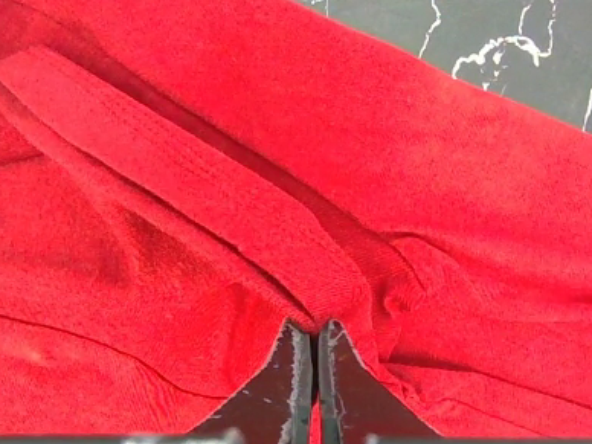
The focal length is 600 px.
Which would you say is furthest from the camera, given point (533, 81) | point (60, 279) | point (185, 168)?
point (533, 81)

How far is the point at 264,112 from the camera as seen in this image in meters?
0.235

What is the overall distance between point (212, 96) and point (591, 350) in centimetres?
18.6

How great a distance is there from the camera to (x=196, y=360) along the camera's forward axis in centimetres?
21.6

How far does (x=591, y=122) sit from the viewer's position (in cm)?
25.6

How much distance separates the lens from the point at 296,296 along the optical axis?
0.148m

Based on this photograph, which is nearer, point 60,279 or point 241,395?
point 241,395

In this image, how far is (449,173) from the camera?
24.2 cm

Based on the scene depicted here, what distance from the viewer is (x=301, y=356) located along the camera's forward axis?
0.116m

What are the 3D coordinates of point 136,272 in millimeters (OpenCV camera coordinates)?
(-56, 18, 212)

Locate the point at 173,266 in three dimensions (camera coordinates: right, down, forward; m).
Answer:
(-0.043, 0.016, 0.212)

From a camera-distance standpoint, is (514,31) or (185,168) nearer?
(185,168)

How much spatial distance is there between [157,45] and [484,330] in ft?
0.560

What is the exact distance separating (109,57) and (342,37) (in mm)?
89

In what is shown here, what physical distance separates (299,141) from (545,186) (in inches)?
4.06

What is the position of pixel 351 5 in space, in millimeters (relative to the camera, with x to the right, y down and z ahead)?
(23, -88, 249)

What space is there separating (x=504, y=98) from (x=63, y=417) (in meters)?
0.209

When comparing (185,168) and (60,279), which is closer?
(185,168)

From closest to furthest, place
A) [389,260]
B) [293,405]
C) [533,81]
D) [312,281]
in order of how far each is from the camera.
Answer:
1. [293,405]
2. [312,281]
3. [389,260]
4. [533,81]

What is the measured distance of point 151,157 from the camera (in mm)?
189

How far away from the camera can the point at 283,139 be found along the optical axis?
23.5 cm

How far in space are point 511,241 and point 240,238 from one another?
12.4cm

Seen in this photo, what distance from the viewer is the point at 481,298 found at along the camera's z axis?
234 mm
